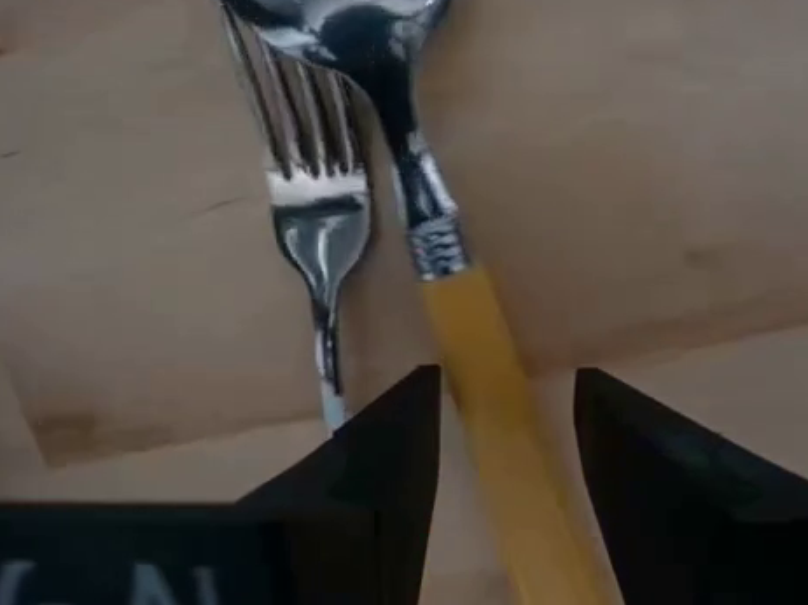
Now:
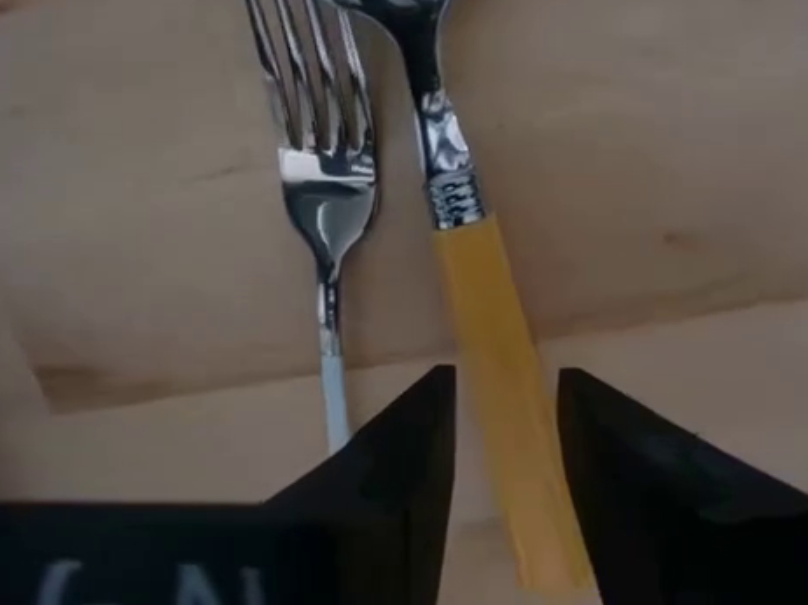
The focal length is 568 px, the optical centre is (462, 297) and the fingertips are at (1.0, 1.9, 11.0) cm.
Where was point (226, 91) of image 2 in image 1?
[218, 124]
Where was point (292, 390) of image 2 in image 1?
[294, 436]
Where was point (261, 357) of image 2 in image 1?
[260, 400]
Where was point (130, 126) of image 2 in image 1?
[123, 164]
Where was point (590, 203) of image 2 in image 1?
[596, 220]
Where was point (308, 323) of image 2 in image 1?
[307, 362]
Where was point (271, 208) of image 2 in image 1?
[264, 241]
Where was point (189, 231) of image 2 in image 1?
[183, 268]
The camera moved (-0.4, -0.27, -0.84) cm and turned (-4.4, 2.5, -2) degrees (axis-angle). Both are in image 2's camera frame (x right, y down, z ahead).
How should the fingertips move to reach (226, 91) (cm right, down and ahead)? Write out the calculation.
Match in image 1: (218, 124)
Lens distortion: small
Corrected for the turn = (218, 124) rotated by (4.4, -2.5, 2) degrees = (188, 62)
Parallax in x = 188 − 226 = -38 px
Pixels from centre = 188 − 462 = -274 px
Depth = (focal length × move right − pixels from centre × move ahead) / parallax = (568 × (-0.4) − (-274) × (-0.84)) / (-38) = (-227.2 − 230.16) / (-38) = -457.36 / (-38) = 12.0 cm
Right of the camera = (x − centre x) × depth / focal length = (226 − 462) × 12.0 / 568 = -5.0 cm
Down from the camera = (y − centre y) × depth / focal length = (91 − 297) × 12.0 / 568 = -4.4 cm
From the fingertips = (right, down, depth) − fingertips = (-5.0, -4.4, 12.0) − (1.0, 1.9, 11.0) = (-6.0, -6.3, 1.0) cm
Is that point where the fingertips would close? no
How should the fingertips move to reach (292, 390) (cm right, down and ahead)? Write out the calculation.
Match in image 1: (294, 436)
Lens distortion: small
Corrected for the turn = (294, 436) rotated by (4.4, -2.5, 2) degrees = (265, 386)
Parallax in x = 265 − 292 = -27 px
Pixels from centre = 265 − 462 = -197 px
Depth = (focal length × move right − pixels from centre × move ahead) / parallax = (568 × (-0.4) − (-197) × (-0.84)) / (-27) = (-227.2 − 165.48) / (-27) = -392.68 / (-27) = 14.5 cm
Right of the camera = (x − centre x) × depth / focal length = (292 − 462) × 14.5 / 568 = -4.3 cm
Down from the camera = (y − centre y) × depth / focal length = (390 − 297) × 14.5 / 568 = 2.4 cm
From the fingertips = (right, down, depth) − fingertips = (-4.3, 2.4, 14.5) − (1.0, 1.9, 11.0) = (-5.3, 0.5, 3.5) cm
Is that point where the fingertips would close? no
